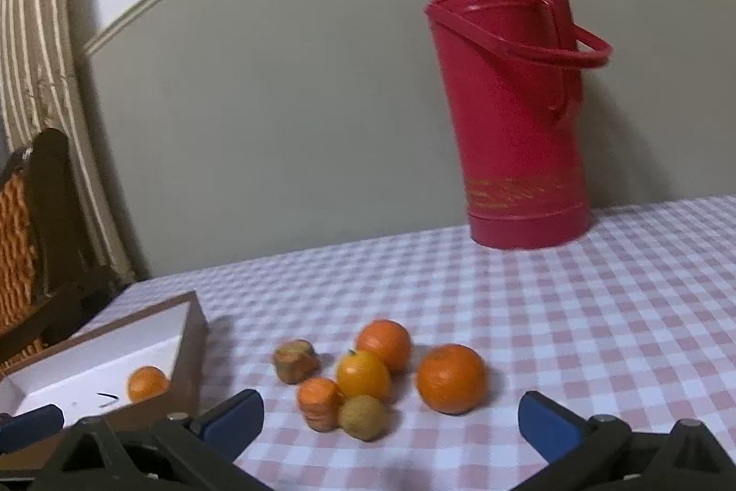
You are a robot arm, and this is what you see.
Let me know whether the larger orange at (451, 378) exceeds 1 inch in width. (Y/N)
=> Y.
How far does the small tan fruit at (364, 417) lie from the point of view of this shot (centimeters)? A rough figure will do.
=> 21 centimeters.
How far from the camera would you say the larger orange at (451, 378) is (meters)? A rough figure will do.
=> 0.21 meters.
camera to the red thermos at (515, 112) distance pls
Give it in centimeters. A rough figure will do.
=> 35 centimeters.
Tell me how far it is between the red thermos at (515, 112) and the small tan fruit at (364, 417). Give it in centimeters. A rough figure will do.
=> 32 centimeters.
